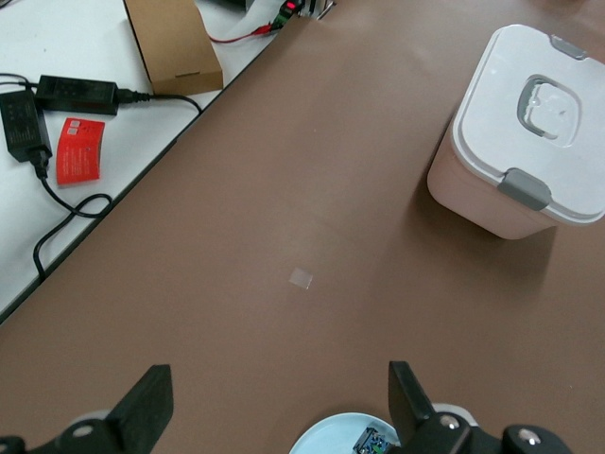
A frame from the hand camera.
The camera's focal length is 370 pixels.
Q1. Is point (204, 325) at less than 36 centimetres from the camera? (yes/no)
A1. no

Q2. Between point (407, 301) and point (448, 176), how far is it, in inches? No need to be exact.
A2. about 8 inches

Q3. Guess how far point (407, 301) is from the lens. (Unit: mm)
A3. about 549 millimetres

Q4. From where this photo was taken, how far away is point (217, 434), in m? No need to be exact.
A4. about 0.44 metres

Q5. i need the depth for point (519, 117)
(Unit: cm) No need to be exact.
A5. about 52 centimetres

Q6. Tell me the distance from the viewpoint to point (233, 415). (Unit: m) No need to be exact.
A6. about 0.45 metres

